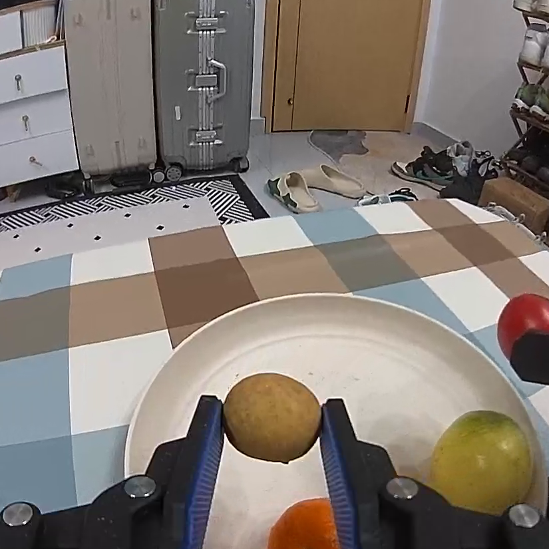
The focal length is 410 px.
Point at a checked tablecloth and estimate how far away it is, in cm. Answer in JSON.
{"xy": [16, 353], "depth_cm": 22.7}
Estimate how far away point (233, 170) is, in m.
1.53
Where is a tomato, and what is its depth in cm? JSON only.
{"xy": [530, 320], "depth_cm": 13.2}
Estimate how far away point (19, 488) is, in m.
0.16
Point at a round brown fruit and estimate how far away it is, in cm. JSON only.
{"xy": [273, 424], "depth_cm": 10.9}
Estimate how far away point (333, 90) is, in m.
1.95
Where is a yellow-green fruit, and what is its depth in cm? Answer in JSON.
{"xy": [482, 463], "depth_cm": 13.9}
